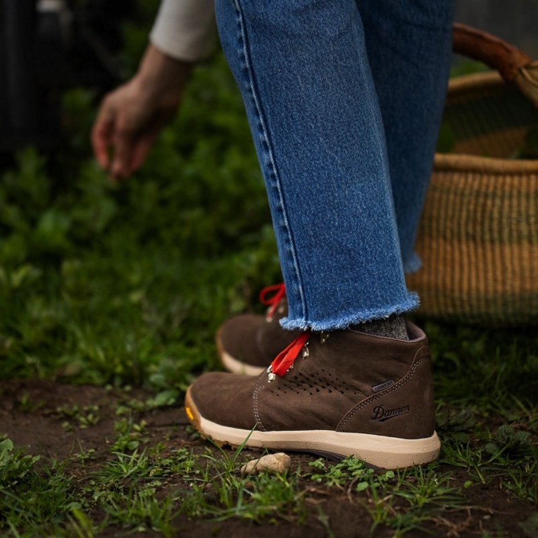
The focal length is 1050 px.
<question>In the real world, how long is the brown suede hiking boot at pixel 328,399?
A: 6.5 inches
B: 10.6 inches
C: 17.3 inches</question>
<answer>B</answer>
<question>What would the small white stone at pixel 268,464 measure tip to tip?
A: 1.2 inches
B: 0.7 inches
C: 2.1 inches</question>
<answer>C</answer>
<question>Estimate the distance that separates the small white stone at pixel 268,464 and the boot outsole at pixel 324,442.
A: 1.7 inches
B: 8.4 inches
C: 4.9 inches
D: 2.9 inches</question>
<answer>D</answer>
<question>Okay, and how long is the boot outsole at pixel 324,442?
A: 10.7 inches
B: 22.5 inches</question>
<answer>A</answer>
<question>Guess how far the red shoelace at pixel 289,354 is from the lens.
A: 46.3 inches
B: 10.5 inches
C: 5.0 inches
D: 22.0 inches</question>
<answer>A</answer>
